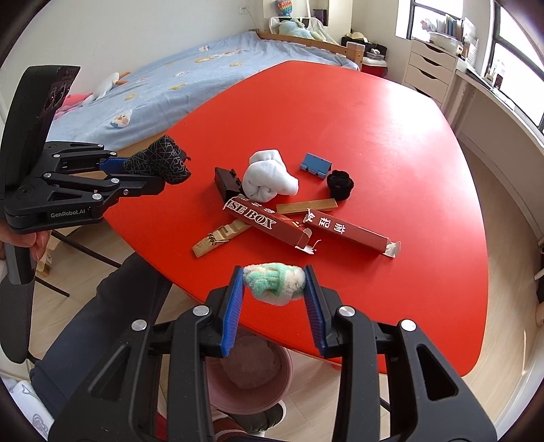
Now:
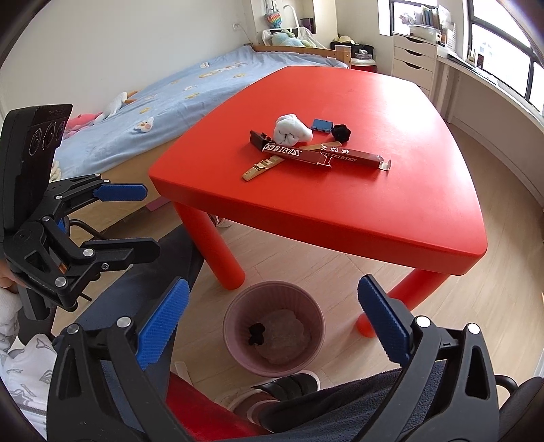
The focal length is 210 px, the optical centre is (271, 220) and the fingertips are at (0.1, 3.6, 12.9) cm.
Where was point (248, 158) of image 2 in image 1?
[207, 213]
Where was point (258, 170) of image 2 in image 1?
[213, 243]
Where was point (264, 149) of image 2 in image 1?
[226, 206]
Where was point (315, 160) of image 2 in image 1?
[292, 241]
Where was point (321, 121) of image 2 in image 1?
[315, 159]
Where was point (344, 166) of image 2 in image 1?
[334, 247]
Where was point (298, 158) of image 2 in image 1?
[270, 233]
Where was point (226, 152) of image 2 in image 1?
[184, 195]
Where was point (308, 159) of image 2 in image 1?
[284, 237]
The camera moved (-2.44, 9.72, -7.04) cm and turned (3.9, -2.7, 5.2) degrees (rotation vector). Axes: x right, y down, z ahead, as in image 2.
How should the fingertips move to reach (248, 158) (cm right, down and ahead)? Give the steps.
Match in image 1: (207, 213)
Lens distortion: small
With the camera's turn undone = (207, 213) rotated by (-3.9, 2.7, -5.2) degrees = (218, 233)
Shift in y = 233 - 158 = 75 px
Pixels from centre = 233 - 220 = 13 px
Depth = (focal length * move down - pixels from centre * move ahead) / shift = (210 * 9.72 - 13 * (-7.04)) / 75 = (2041.2 - (-91.52)) / 75 = 2132.72 / 75 = 28.4 cm
Right of the camera ~ -3.1 cm
Down from the camera ~ -8.7 cm
Offset = (right, down, depth) - fingertips = (-3.1, -8.7, 28.4) - (0.1, 3.6, 12.9) = (-3.2, -12.3, 15.5) cm
Would closing now pinch that exact spot? no
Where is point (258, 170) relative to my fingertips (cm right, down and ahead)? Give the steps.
Match in image 1: (213, 243)
Lens distortion: small
With the camera's turn undone = (213, 243) rotated by (-3.9, 2.7, -5.2) degrees = (226, 262)
Shift in y = 262 - 170 = 92 px
Pixels from centre = 262 - 220 = 42 px
Depth = (focal length * move down - pixels from centre * move ahead) / shift = (210 * 9.72 - 42 * (-7.04)) / 92 = (2041.2 - (-295.68)) / 92 = 2336.88 / 92 = 25.4 cm
Right of the camera ~ -1.6 cm
Down from the camera ~ -6.2 cm
Offset = (right, down, depth) - fingertips = (-1.6, -6.2, 25.4) - (0.1, 3.6, 12.9) = (-1.7, -9.8, 12.5) cm
Would closing now pinch that exact spot? no
